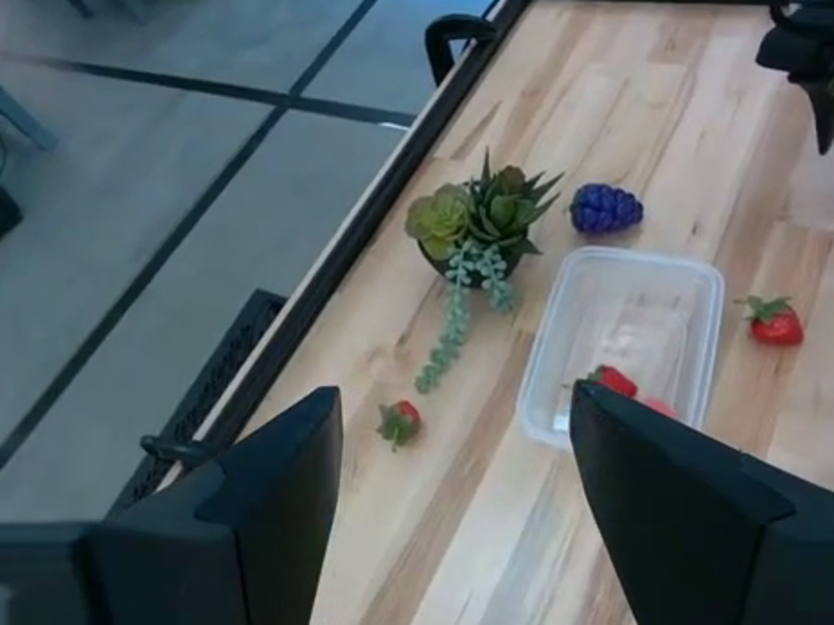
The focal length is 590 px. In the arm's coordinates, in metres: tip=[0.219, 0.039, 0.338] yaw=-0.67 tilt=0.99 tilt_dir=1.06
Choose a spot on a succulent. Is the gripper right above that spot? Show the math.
Succulent: pixel (439, 218)
Spot straight below the gripper: below the picture
Gap right in the picture ≈ -0.042 m
Gap up in the picture ≈ 0.312 m
Picture right, in the arm's axes = (cos(yaw), sin(yaw)) = (cos(-0.67), sin(-0.67)) = (0.784, -0.621)
Picture up, in the arm's axes = (-sin(yaw), cos(yaw)) = (0.621, 0.784)
Move = gap right × picture right + gap up × picture up = -0.042 × (0.784, -0.621) + 0.312 × (0.621, 0.784) = (0.161, 0.271) m
New position = tip + move = (0.219, 0.039) + (0.161, 0.271) = (0.380, 0.310) m
Length of the move = √(0.161² + 0.271²) = 0.315 m
Lined up (within 0.02 m)? 0.315 ≥ 0.02, so no
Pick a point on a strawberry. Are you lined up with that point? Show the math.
Strawberry: pixel (775, 322)
Spot straight below the gripper: below the picture
Gap right in the picture ≈ 0.200 m
Gap up in the picture ≈ 0.193 m
Picture right, in the arm's axes = (cos(yaw), sin(yaw)) = (cos(-0.67), sin(-0.67)) = (0.784, -0.621)
Picture up, in the arm's axes = (-sin(yaw), cos(yaw)) = (0.621, 0.784)
Move = gap right × picture right + gap up × picture up = 0.200 × (0.784, -0.621) + 0.193 × (0.621, 0.784) = (0.277, 0.027) m
New position = tip + move = (0.219, 0.039) + (0.277, 0.027) = (0.496, 0.066) m
Length of the move = √(0.277² + 0.027²) = 0.278 m
Lined up (within 0.02 m)? 0.278 ≥ 0.02, so no
